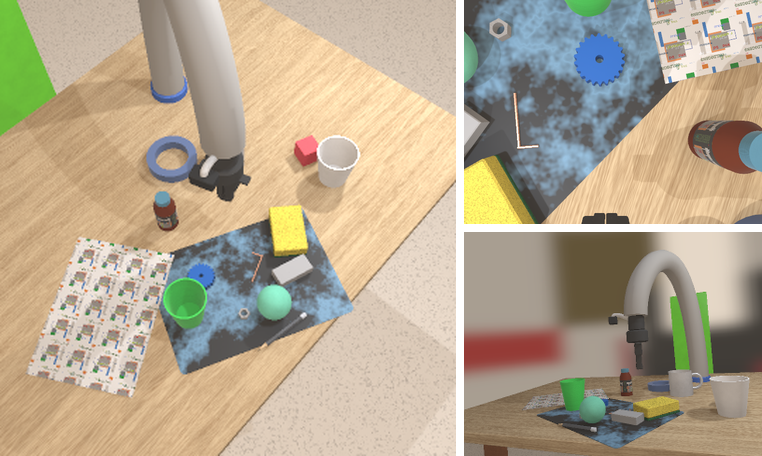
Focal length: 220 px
From the viewpoint of this photo, the sponge @ (486,212) is 0.219 m away.
Of the pair the bottle @ (739,146) and the hex key @ (517,127), the one farther out is the hex key.
The nut @ (496,26) and the sponge @ (486,212) are 0.198 m apart.
